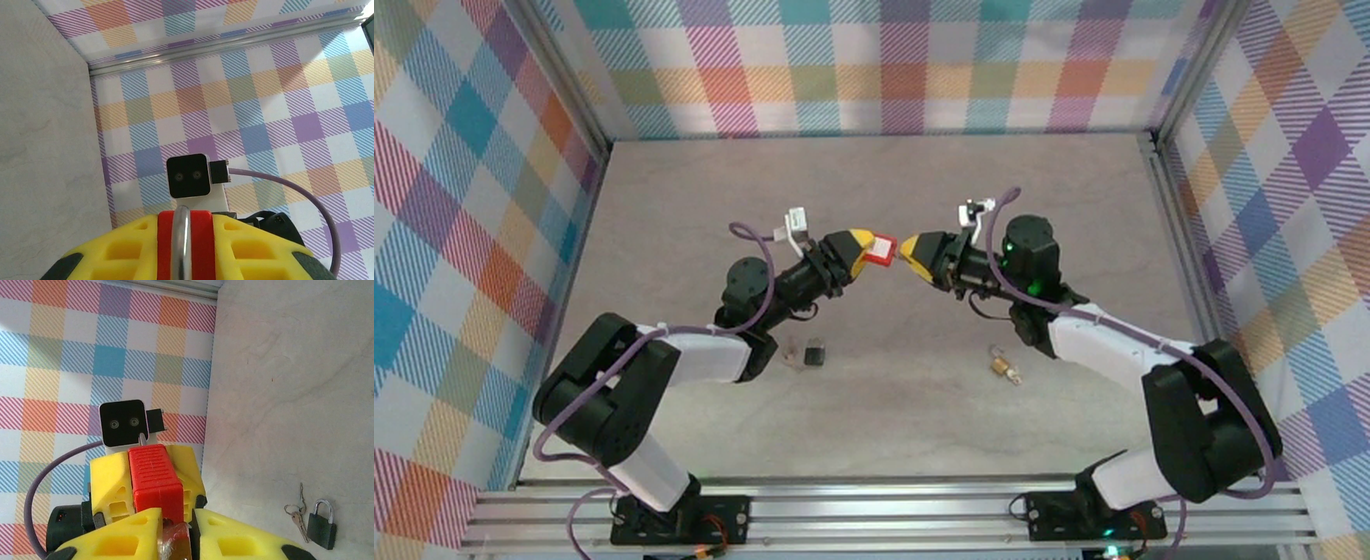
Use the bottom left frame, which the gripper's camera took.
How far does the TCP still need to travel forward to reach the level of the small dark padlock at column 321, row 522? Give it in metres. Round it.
0.13 metres
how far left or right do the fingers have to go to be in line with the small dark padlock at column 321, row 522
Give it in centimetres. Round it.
right 16 centimetres
